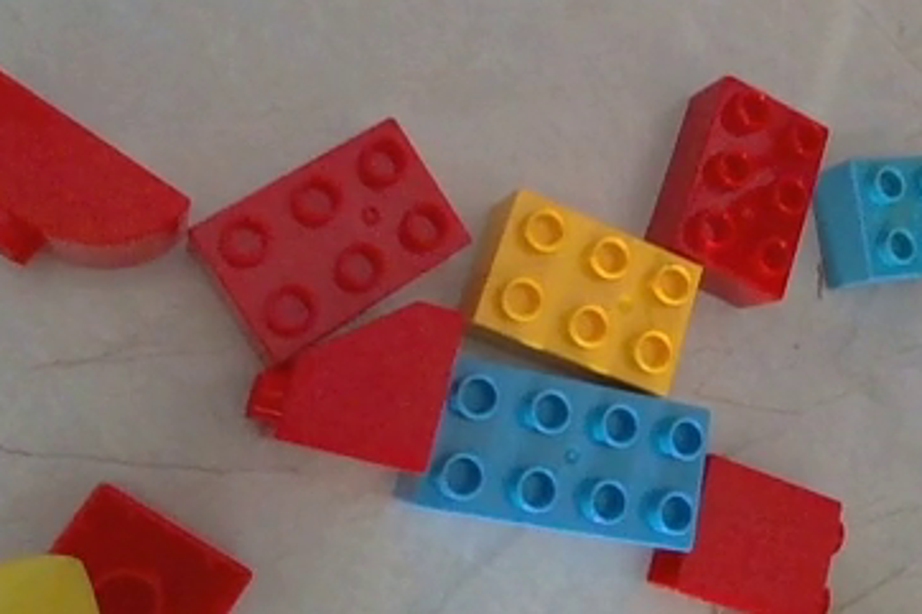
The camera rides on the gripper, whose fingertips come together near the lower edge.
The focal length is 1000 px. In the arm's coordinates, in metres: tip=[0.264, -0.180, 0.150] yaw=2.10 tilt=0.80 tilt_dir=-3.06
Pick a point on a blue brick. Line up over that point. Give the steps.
Blue brick: at (559, 447)
Where the gripper would land: (340, 541)
Gap right in the image ≈ 0.041 m
Gap up in the image ≈ 0.019 m
Image right, in the arm's axes = (cos(yaw), sin(yaw)) = (cos(2.10), sin(2.10)) = (-0.505, 0.863)
Image up, in the arm's axes = (-sin(yaw), cos(yaw)) = (-0.863, -0.505)
Move = gap right × image right + gap up × image up = 0.041 × (-0.505, 0.863) + 0.019 × (-0.863, -0.505) = (-0.037, 0.026) m
New position = tip + move = (0.264, -0.180) + (-0.037, 0.026) = (0.227, -0.154) m
Length of the move = √((-0.037)² + 0.026²) = 0.045 m
Lined up before moving (within 0.02 m)? 0.045 ≥ 0.02, so no
